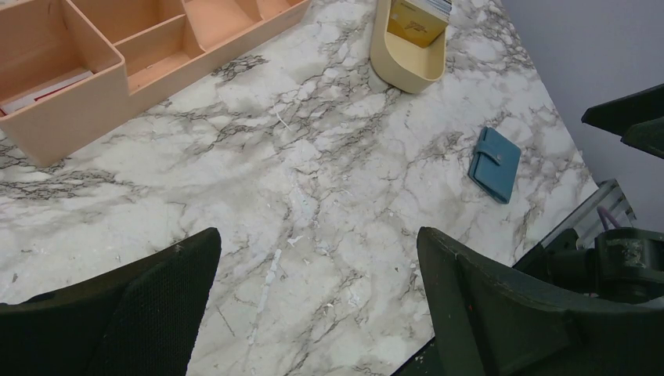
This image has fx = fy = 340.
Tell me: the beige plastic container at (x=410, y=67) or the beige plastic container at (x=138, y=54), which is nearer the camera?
The beige plastic container at (x=138, y=54)
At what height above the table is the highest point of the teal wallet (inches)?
0.8 inches
